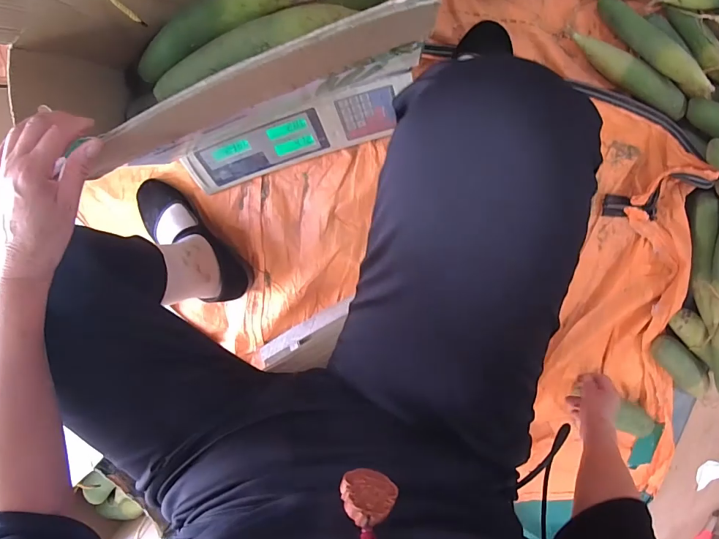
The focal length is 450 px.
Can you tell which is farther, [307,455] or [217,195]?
[217,195]

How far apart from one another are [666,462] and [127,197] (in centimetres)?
112.3

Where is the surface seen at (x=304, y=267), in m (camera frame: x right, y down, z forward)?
(-0.080, -0.003, 0.654)

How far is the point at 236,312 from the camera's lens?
0.711m

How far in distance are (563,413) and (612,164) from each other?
0.446 metres

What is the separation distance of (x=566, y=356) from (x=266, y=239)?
1.672 ft

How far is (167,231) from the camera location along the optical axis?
0.624 metres

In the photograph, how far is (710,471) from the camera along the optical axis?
70.7 centimetres

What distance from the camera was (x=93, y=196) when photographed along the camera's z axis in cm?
68.1

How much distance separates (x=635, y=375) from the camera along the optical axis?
678 mm

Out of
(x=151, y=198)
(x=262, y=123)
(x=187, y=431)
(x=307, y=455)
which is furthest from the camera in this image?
(x=151, y=198)

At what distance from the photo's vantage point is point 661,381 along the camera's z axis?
0.673m

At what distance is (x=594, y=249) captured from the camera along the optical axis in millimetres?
644

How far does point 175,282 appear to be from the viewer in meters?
0.526

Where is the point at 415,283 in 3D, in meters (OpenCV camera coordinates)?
(0.032, 0.008, 0.254)

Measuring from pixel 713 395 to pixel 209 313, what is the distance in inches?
37.87

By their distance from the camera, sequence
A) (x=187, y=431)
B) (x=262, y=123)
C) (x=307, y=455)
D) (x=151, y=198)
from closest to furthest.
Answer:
(x=307, y=455)
(x=187, y=431)
(x=262, y=123)
(x=151, y=198)

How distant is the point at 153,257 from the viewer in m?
0.493

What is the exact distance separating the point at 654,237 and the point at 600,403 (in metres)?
0.287

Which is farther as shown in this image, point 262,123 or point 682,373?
point 682,373

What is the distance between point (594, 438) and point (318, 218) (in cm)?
48.9

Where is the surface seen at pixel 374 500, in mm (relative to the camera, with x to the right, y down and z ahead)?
(7, 137, 241)
